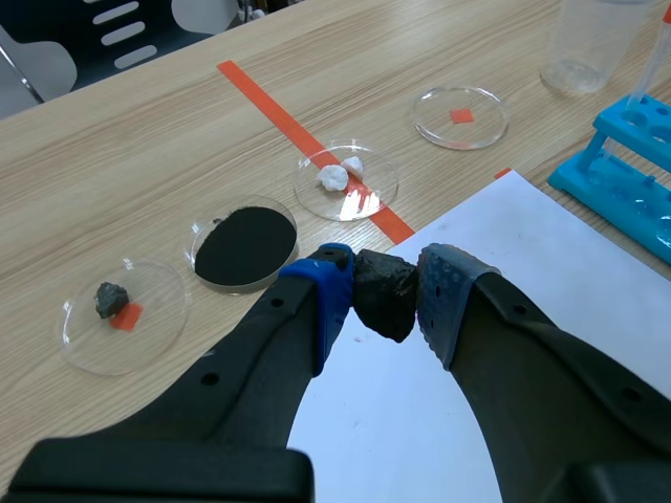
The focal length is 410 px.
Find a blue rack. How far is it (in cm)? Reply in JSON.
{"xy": [627, 196], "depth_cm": 32.7}
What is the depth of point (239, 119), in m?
0.418
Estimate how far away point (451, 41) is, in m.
0.481
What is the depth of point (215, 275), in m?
0.313
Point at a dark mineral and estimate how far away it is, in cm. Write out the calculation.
Position in the image: (385, 280)
Endpoints: (353, 293), (415, 299)
Size in the image = sqrt((415 - 353)**2 + (299 - 293)**2) = 62 px
Actual size ~ 2.2 cm
Depth = focal length * actual size / size in the image = 410 * 2.2 / 62 = 14.5 cm
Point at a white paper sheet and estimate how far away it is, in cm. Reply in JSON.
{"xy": [388, 430], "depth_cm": 25.0}
